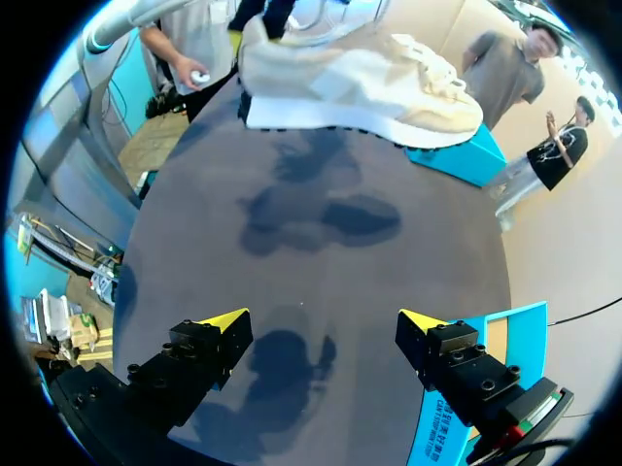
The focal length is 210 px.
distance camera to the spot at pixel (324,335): 30.3 centimeters
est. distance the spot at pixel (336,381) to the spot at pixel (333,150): 47.8 centimeters
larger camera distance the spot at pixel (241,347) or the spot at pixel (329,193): the spot at pixel (329,193)
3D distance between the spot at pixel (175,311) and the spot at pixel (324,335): 26.3 centimeters
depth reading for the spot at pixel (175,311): 27.1 centimeters
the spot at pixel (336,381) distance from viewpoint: 27.5 centimeters
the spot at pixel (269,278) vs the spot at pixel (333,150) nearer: the spot at pixel (269,278)
